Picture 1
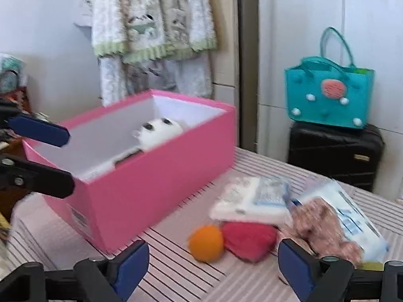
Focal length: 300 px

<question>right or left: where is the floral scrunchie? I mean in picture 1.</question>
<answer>right</answer>
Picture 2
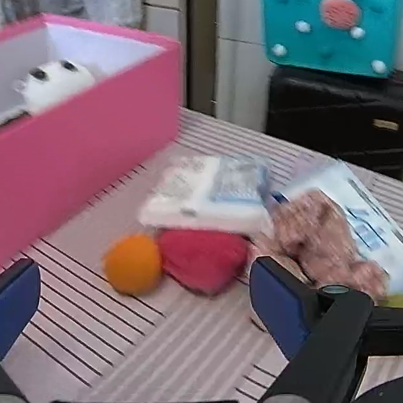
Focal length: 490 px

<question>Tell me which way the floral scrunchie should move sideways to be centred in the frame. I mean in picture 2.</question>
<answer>left</answer>
